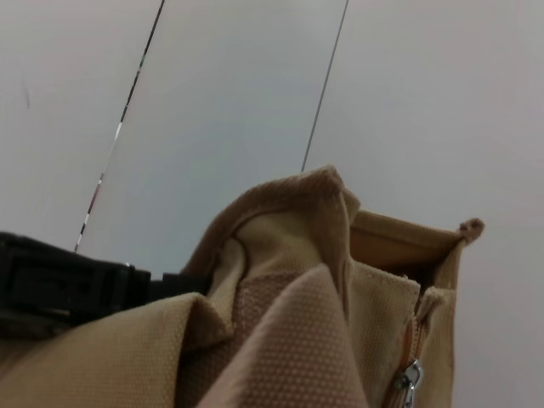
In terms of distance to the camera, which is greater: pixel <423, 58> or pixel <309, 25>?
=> Pixel <309, 25> is further away.
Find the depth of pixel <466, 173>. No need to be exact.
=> 560mm from the camera.
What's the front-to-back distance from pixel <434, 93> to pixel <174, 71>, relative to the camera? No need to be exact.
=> 209mm, approximately.
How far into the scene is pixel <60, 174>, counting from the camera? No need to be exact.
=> It's 766mm away.
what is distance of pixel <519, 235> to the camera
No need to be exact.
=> 518mm.
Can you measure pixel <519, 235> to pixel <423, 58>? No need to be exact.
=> Just about 245mm.
